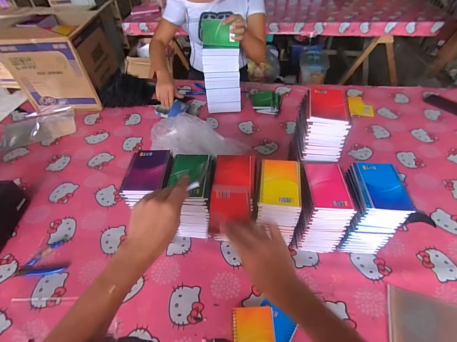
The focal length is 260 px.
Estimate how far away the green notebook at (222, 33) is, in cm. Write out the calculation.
Edge pixels: (202, 41), (238, 41)
Real size parallel to the image plane: about 12.9 cm
Apparent size = 238 - 202 = 36 px
Depth = focal length * real size / apparent size = 260 * 12.9 / 36 = 93.2 cm
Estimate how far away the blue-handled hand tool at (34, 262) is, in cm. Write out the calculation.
Edge pixels: (14, 273), (69, 262)
Real size parallel to the image plane: about 13.7 cm
Apparent size = sqrt((69 - 14)^2 + (273 - 262)^2) = 56 px
Depth = focal length * real size / apparent size = 260 * 13.7 / 56 = 63.6 cm
